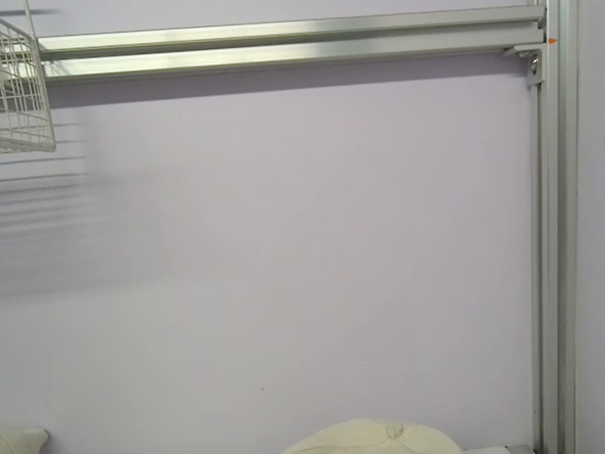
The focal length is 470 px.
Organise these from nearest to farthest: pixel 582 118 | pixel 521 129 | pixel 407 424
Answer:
1. pixel 407 424
2. pixel 582 118
3. pixel 521 129

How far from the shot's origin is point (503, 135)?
17.99 inches

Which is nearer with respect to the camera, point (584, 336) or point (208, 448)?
point (584, 336)

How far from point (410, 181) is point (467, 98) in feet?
0.291

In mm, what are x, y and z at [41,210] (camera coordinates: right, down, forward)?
(-235, -11, 451)

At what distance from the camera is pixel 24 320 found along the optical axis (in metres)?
0.460

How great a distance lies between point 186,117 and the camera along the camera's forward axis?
0.445 metres

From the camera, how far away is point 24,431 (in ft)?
1.482

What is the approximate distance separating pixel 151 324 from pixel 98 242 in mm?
85

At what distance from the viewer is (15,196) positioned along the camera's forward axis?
450 mm

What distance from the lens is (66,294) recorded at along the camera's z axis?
0.459m

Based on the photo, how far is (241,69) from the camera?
42.8 cm

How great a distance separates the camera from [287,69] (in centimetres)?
44.1

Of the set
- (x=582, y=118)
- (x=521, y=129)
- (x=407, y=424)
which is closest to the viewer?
(x=407, y=424)

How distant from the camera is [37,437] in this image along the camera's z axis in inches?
17.93

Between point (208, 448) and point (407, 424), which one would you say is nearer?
point (407, 424)

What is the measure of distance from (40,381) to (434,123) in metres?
0.444

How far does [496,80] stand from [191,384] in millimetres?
403

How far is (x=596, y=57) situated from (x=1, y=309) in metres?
0.568

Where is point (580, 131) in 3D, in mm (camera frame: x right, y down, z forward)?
(250, -78, 418)

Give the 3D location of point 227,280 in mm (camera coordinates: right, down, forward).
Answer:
(-71, 50, 462)

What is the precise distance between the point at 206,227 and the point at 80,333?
15.6cm

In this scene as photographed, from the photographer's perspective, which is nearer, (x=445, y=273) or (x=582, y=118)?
(x=582, y=118)
